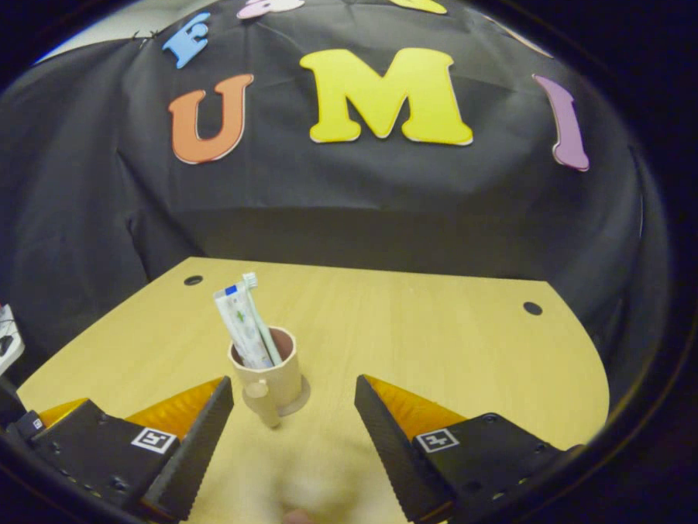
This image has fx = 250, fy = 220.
Q: farther from camera: the point at (345, 231) than the point at (205, 250)? Format: JSON
A: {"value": false}
Q: farther from camera: the point at (485, 353) than the point at (162, 207)? Format: JSON
A: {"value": false}
Q: farther from camera: the point at (383, 149) than the point at (333, 214)? Format: JSON
A: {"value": false}
Q: Is the point at (245, 157) more than 88 centimeters from where the picture was taken? Format: JSON
A: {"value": false}
